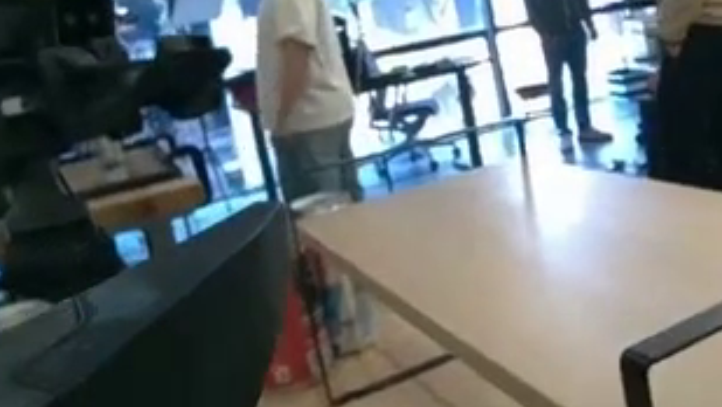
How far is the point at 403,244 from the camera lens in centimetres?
46.1

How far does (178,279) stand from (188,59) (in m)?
0.475

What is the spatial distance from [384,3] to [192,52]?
4029 mm

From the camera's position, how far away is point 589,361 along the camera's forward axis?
27.0cm

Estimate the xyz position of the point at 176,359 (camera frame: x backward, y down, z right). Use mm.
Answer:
(-83, 15, -18)

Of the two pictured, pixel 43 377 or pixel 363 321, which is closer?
pixel 43 377

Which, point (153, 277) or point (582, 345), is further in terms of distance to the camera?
point (582, 345)

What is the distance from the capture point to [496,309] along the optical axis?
0.335 meters

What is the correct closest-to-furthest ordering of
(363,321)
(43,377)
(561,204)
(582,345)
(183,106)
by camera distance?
(43,377), (582,345), (561,204), (183,106), (363,321)

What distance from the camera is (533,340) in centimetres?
29.6

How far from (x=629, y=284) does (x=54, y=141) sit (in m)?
0.380

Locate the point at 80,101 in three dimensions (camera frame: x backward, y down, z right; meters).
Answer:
(-0.522, -0.067, -0.176)

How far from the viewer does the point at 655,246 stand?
0.357m

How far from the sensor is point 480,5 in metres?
4.408

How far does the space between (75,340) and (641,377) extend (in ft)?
0.519

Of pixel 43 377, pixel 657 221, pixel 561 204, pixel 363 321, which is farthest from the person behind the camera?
pixel 363 321

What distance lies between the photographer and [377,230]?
0.502 m

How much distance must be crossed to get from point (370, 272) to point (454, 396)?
199 mm

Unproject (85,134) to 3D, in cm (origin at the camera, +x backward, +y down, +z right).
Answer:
(-52.4, -4.6, -17.3)

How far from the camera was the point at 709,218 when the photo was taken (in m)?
0.375

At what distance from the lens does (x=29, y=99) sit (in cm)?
52.2

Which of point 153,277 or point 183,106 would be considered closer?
point 153,277

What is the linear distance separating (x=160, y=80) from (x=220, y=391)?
460mm
